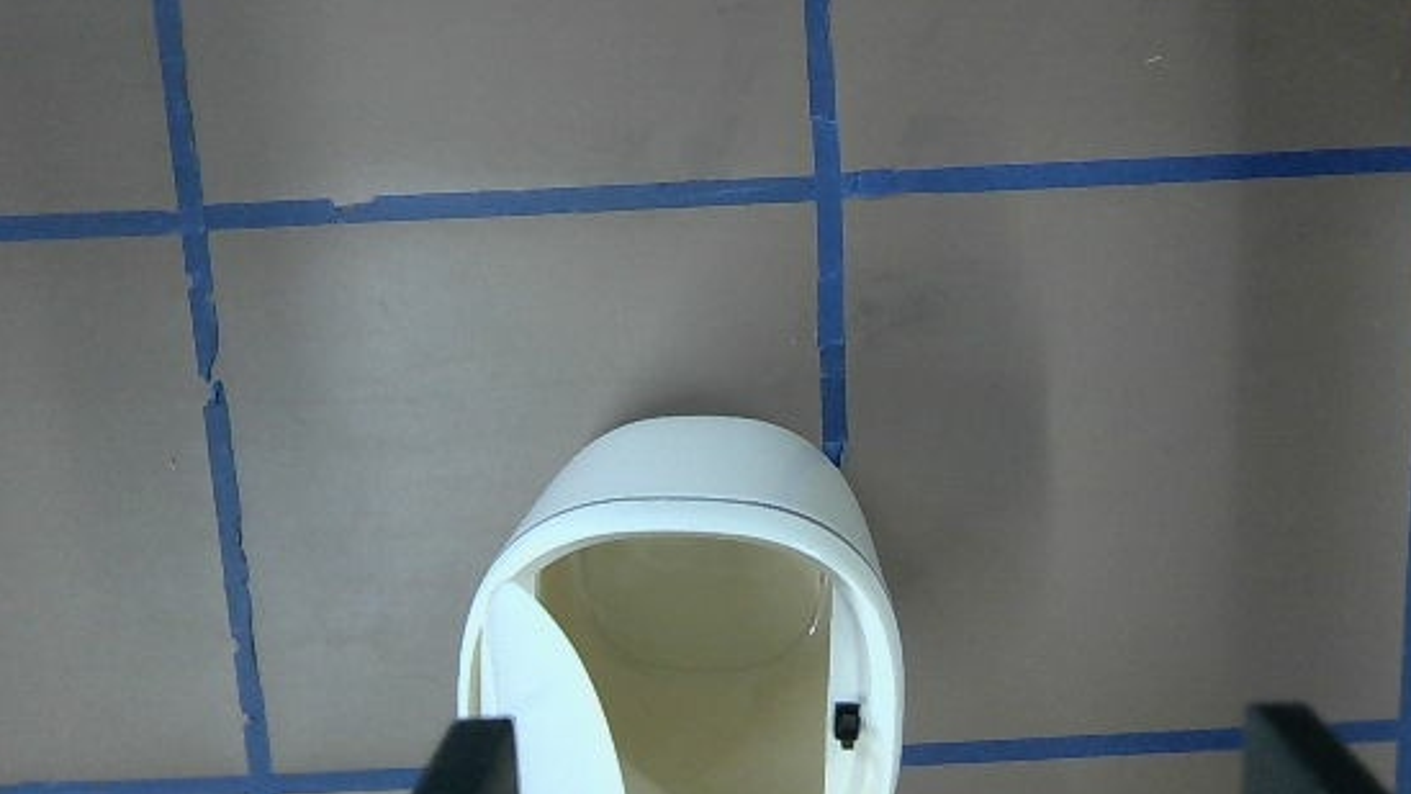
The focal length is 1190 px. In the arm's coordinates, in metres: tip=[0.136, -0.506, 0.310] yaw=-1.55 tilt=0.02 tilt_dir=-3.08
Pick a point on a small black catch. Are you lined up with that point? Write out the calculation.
Small black catch: at (844, 725)
Spot straight below the gripper: (816, 366)
Error right in the picture ≈ 0.003 m
Error up in the picture ≈ -0.085 m
Picture right, in the arm's axes = (cos(yaw), sin(yaw)) = (cos(-1.55), sin(-1.55)) = (0.021, -1.000)
Picture up, in the arm's axes = (-sin(yaw), cos(yaw)) = (1.000, 0.021)
Move = error right × picture right + error up × picture up = 0.003 × (0.021, -1.000) + (-0.085) × (1.000, 0.021) = (-0.085, -0.005) m
New position = tip + move = (0.136, -0.506) + (-0.085, -0.005) = (0.051, -0.511) m
Length of the move = √((-0.085)² + (-0.005)²) = 0.085 m
Lined up (within 0.02 m)? 0.085 ≥ 0.02, so no
